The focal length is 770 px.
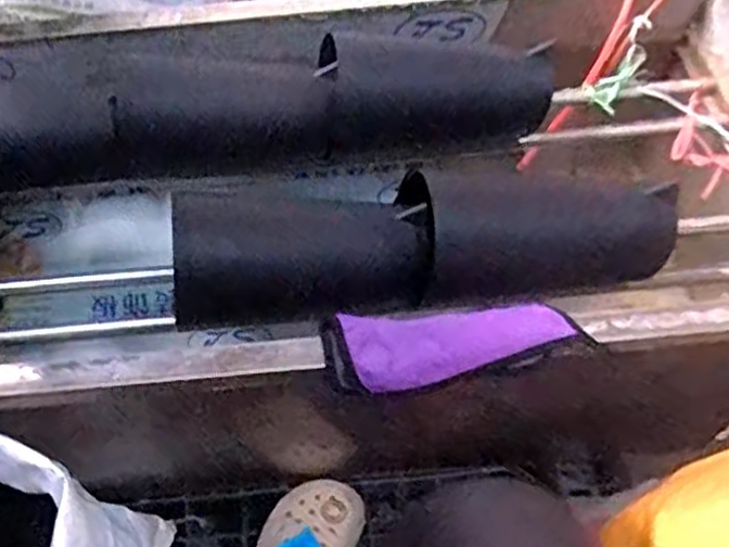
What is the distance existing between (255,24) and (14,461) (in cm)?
56.7

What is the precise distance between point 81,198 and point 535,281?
0.607 metres

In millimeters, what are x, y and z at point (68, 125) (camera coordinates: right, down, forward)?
(-381, -191, 957)

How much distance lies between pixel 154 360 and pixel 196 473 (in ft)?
1.103

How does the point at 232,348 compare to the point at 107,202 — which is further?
the point at 107,202

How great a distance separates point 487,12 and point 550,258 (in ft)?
1.085

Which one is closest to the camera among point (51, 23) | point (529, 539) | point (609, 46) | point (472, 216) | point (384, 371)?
point (529, 539)

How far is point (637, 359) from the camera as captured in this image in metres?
0.977

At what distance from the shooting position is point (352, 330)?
676mm

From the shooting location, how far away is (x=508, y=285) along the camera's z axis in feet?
2.570

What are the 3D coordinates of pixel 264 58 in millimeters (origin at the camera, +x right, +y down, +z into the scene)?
(-125, -257, 940)

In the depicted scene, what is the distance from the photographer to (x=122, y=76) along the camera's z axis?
918 millimetres

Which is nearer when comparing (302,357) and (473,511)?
(473,511)

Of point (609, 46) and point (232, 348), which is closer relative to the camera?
point (232, 348)

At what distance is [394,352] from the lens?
2.207ft

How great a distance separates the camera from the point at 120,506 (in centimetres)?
92.6

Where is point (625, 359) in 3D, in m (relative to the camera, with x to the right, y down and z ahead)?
(0.300, 0.105, 0.977)

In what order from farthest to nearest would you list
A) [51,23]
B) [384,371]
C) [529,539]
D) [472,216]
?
[51,23] > [472,216] > [384,371] > [529,539]

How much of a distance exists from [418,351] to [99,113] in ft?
1.753

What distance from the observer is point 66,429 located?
790mm

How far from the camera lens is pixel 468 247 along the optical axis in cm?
73.7

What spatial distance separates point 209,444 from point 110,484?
0.132 metres

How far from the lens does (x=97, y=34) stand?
877mm
